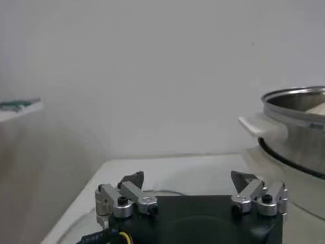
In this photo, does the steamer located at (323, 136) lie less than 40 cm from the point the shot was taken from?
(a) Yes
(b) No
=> a
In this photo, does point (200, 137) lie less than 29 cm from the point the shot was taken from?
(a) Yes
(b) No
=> b
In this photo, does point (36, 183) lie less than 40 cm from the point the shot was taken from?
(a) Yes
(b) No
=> b
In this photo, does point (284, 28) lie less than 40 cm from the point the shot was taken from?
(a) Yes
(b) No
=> b
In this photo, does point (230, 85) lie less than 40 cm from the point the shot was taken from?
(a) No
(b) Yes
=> a
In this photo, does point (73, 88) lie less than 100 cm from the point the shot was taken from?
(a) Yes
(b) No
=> a
